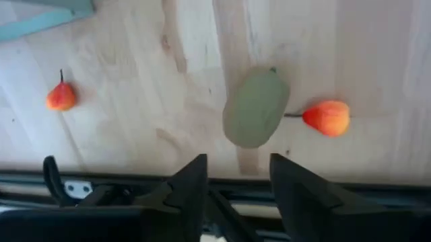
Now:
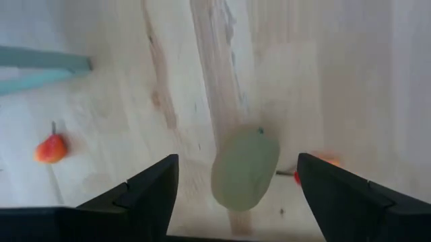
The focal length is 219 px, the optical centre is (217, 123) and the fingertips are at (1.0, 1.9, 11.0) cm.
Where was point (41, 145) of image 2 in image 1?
[51, 94]
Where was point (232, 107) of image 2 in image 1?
[244, 50]
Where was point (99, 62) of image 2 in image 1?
[102, 2]
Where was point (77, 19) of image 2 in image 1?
out of view
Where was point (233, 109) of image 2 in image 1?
[244, 52]
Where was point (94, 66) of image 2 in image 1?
[97, 6]
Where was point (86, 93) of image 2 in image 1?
[91, 37]
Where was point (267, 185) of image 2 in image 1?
[277, 124]
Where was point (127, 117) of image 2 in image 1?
[136, 63]
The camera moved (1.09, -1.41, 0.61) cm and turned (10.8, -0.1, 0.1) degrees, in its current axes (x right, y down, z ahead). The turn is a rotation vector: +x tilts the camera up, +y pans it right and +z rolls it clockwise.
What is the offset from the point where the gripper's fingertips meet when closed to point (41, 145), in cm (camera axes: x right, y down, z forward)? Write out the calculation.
Match in image 1: (51, 94)
Lens distortion: small, but there's too little parallax to triangulate reliably
Estimated depth ≈ 26.0 cm
Right of the camera ≈ -21.2 cm
Down from the camera ≈ 2.7 cm
Offset = (right, down, depth) − fingertips = (-21.2, 2.7, 26.0) − (1.0, 1.9, 11.0) = (-22.2, 0.8, 15.0) cm
Would the fingertips close on that exact spot? no
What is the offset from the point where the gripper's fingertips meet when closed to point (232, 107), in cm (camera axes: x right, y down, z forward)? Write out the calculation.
Match in image 1: (244, 50)
Lens distortion: small, but there's too little parallax to triangulate reliably
Estimated depth ≈ 19.7 cm
Right of the camera = (x − centre x) × depth / focal length = (232 − 217) × 19.7 / 219 = 1.3 cm
Down from the camera = (y − centre y) × depth / focal length = (107 − 123) × 19.7 / 219 = -1.4 cm
Offset = (right, down, depth) − fingertips = (1.3, -1.4, 19.7) − (1.0, 1.9, 11.0) = (0.3, -3.3, 8.7) cm
Would the fingertips close on that exact spot? no
